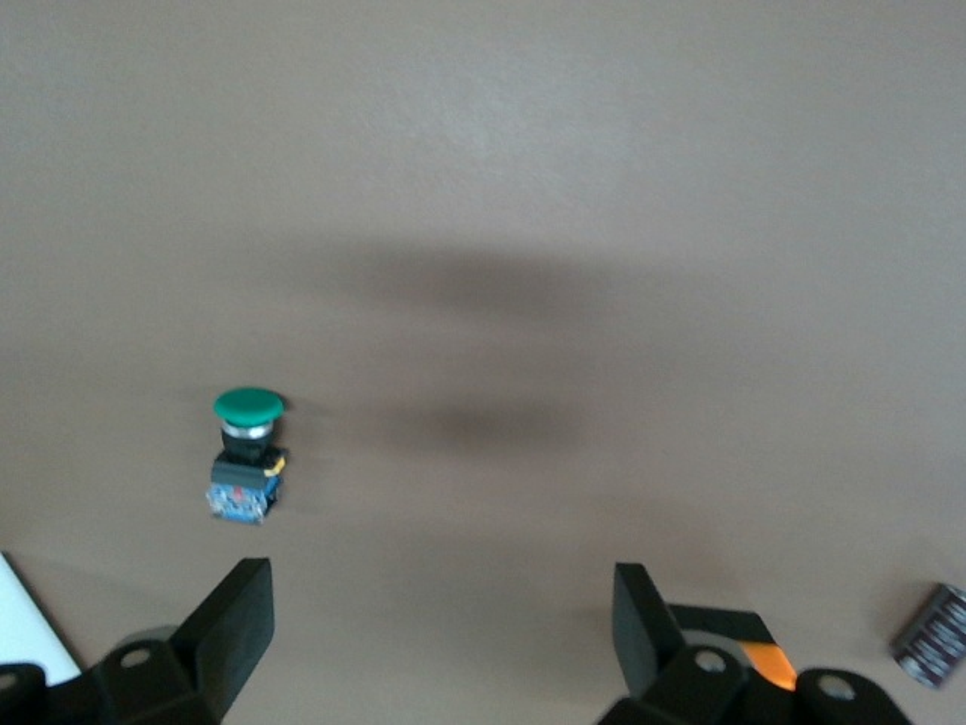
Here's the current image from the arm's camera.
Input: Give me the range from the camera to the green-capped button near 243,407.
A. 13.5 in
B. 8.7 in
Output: A
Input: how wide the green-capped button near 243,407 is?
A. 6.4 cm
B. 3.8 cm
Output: B
